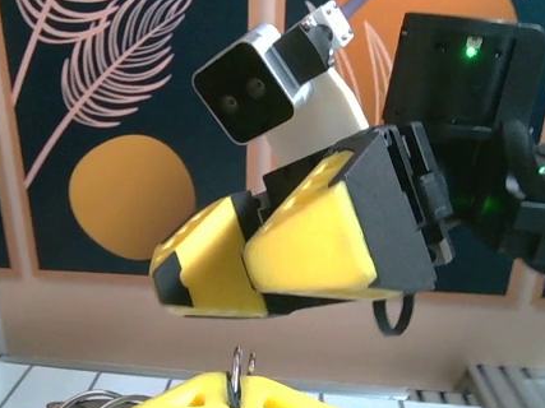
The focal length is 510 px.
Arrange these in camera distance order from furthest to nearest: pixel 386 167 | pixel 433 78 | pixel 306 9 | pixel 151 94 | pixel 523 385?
pixel 523 385
pixel 151 94
pixel 306 9
pixel 433 78
pixel 386 167

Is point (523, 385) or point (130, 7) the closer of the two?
point (130, 7)

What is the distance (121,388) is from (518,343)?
0.542m

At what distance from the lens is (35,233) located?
0.697 metres

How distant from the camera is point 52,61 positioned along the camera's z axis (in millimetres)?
616

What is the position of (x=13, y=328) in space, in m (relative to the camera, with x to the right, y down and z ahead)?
(-0.406, 0.195, 0.749)

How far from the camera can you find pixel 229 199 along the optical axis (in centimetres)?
23.3

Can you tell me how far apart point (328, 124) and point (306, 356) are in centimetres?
56.2

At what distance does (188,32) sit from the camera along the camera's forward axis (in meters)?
0.601

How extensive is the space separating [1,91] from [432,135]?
0.574m

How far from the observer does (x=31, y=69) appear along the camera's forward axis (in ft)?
2.034

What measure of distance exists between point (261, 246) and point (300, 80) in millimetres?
99

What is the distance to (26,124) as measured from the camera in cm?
64.4

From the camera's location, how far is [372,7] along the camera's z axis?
58.7 centimetres

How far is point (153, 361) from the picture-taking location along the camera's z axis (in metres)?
0.753

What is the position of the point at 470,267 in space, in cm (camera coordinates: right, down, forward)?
(25.8, 8.3, 68.6)

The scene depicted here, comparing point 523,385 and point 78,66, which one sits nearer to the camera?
point 78,66
